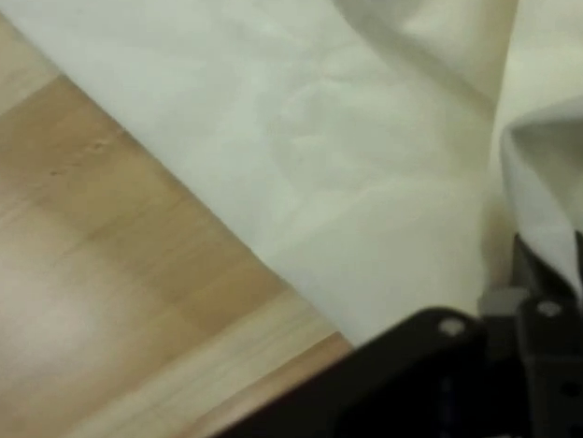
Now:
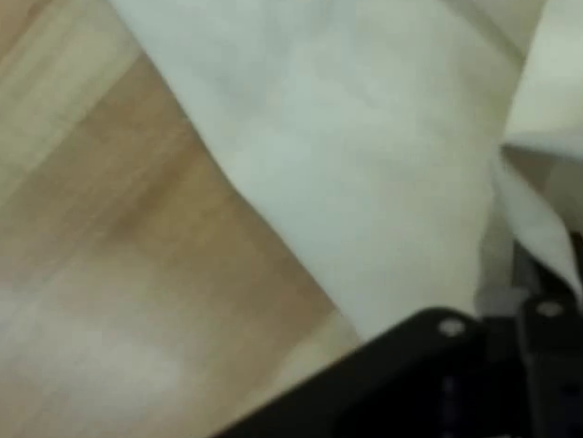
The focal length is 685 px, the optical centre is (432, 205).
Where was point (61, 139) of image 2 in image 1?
out of view
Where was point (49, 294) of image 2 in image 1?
out of view
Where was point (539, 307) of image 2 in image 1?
on the gripper
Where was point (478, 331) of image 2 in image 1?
on the gripper
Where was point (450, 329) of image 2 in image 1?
on the gripper
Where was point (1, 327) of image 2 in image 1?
out of view
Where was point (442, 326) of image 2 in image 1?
on the gripper
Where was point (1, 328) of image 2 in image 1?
out of view
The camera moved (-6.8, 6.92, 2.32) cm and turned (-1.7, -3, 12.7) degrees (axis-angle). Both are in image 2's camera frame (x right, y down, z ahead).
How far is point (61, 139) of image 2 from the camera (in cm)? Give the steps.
Match in image 1: out of view, so can't triangulate
Depth by eye: about 21.4 cm
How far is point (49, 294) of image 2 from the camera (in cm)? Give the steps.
Match in image 1: out of view, so can't triangulate
Depth by eye: about 23.2 cm
